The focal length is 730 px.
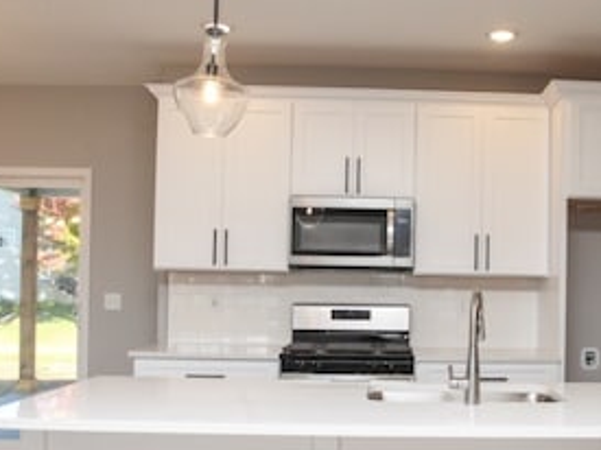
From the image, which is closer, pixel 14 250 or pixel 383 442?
pixel 383 442

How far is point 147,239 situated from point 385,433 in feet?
10.9

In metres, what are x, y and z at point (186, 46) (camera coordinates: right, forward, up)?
(-0.59, 4.20, 0.95)

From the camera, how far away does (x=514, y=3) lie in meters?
3.32

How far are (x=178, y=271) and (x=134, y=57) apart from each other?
1236 mm

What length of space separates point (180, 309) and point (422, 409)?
106 inches

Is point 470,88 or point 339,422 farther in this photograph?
point 470,88

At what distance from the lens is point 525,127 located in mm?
4038

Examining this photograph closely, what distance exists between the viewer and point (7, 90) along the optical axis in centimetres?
516

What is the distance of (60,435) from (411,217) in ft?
7.58

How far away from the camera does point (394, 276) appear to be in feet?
14.3

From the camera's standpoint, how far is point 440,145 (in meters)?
4.06

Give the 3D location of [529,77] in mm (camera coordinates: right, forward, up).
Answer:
(1379, 4337, 881)

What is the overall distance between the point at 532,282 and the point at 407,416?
2.61m

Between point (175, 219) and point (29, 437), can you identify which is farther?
point (175, 219)

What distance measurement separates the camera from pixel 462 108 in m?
4.07

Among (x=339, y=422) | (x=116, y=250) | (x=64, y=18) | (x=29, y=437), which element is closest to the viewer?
(x=339, y=422)

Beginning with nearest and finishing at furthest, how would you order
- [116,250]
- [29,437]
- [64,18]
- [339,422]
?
[339,422], [29,437], [64,18], [116,250]

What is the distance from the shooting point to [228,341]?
14.4 ft

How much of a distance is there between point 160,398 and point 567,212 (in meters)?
2.64

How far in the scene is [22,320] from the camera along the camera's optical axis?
5157mm

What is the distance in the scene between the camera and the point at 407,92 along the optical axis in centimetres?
408

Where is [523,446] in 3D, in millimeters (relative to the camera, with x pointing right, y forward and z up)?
(647, 2024, -644)
